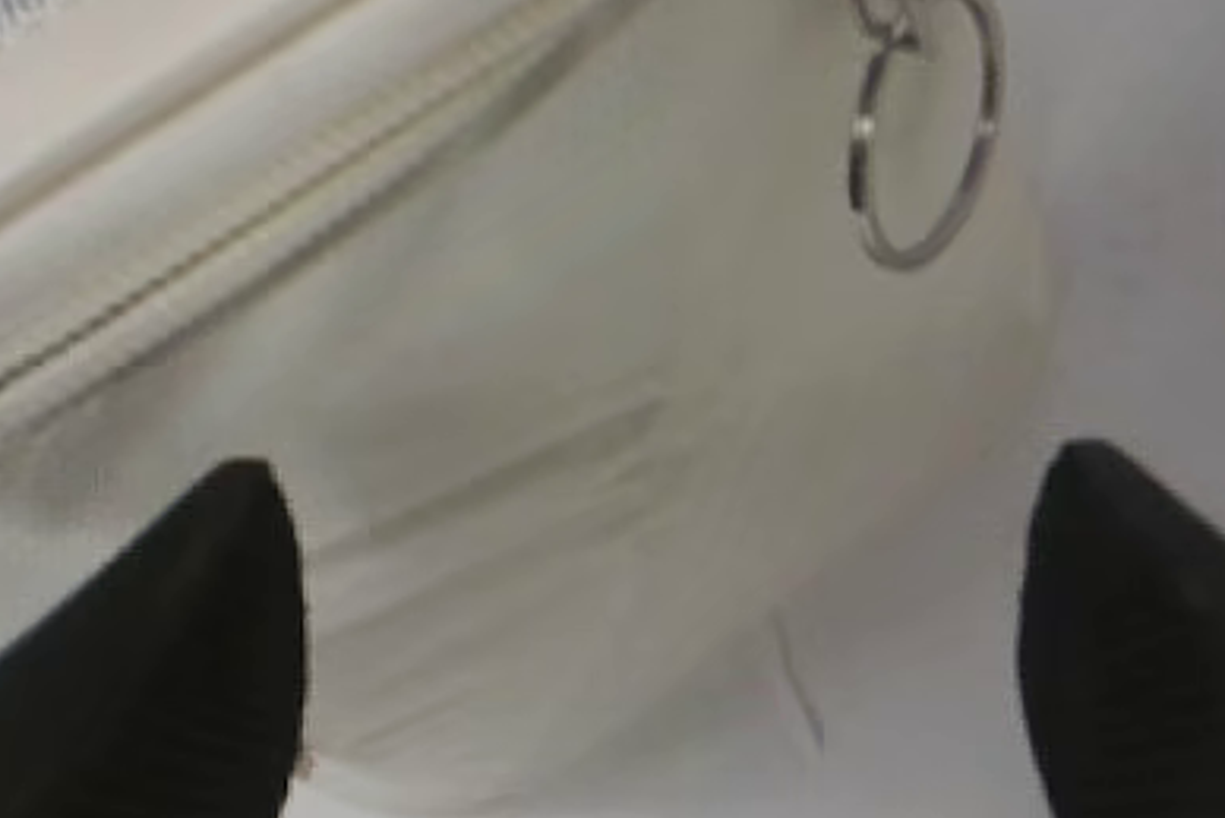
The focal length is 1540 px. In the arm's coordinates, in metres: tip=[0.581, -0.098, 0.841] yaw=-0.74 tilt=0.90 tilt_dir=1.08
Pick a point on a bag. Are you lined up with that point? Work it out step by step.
Bag: at (352, 33)
Where the gripper would land if lowered straight down: (814, 702)
Error right in the image ≈ -0.008 m
Error up in the image ≈ 0.028 m
Image right, in the arm's axes = (cos(yaw), sin(yaw)) = (cos(-0.74), sin(-0.74)) = (0.738, -0.674)
Image up, in the arm's axes = (-sin(yaw), cos(yaw)) = (0.674, 0.738)
Move = error right * image right + error up * image up = -0.008 * (0.738, -0.674) + 0.028 * (0.674, 0.738) = (0.013, 0.026) m
Target = tip + move = (0.581, -0.098) + (0.013, 0.026) = (0.594, -0.072) m
Length of the move = sqrt(0.013^2 + 0.026^2) = 0.029 m
Lined up (within 0.02 m)? 0.029 >= 0.02, so no
